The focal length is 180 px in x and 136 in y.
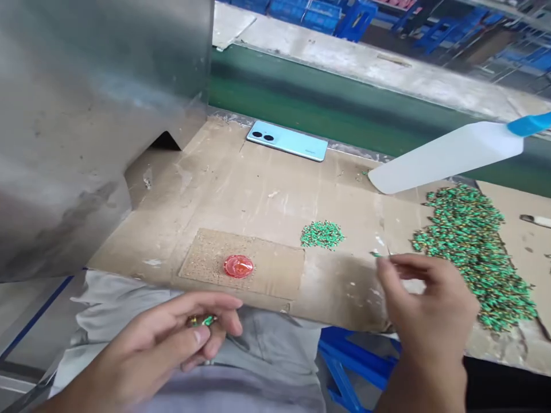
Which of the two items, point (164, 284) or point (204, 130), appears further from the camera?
point (204, 130)

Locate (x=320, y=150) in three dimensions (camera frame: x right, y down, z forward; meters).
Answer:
(0.085, -0.148, 0.395)

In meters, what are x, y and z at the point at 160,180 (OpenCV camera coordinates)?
(-0.182, -0.055, 0.252)

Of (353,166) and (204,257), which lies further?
(353,166)

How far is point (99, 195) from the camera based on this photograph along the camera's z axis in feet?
0.468

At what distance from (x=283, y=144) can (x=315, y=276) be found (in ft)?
1.025

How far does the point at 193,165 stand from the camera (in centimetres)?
28.3

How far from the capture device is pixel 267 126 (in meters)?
0.380

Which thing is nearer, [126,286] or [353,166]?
[126,286]

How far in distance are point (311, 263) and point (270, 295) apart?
0.276 feet

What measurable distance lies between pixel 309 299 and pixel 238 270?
11.9cm

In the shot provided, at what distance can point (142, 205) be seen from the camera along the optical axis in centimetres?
22.5

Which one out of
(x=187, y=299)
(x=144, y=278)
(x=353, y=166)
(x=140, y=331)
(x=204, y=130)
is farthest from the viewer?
(x=353, y=166)

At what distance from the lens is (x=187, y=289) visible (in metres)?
0.203

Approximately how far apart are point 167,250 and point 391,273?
275mm

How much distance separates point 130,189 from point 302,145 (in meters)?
0.336

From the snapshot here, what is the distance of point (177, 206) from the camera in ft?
0.799

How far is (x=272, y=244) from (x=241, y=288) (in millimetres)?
87

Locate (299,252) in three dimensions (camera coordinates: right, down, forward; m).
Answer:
(0.033, 0.090, 0.281)

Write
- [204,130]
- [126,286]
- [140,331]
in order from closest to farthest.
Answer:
[140,331] → [126,286] → [204,130]

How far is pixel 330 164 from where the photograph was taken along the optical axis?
0.401 m

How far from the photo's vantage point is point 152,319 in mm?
121

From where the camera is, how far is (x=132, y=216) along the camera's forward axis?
213 millimetres
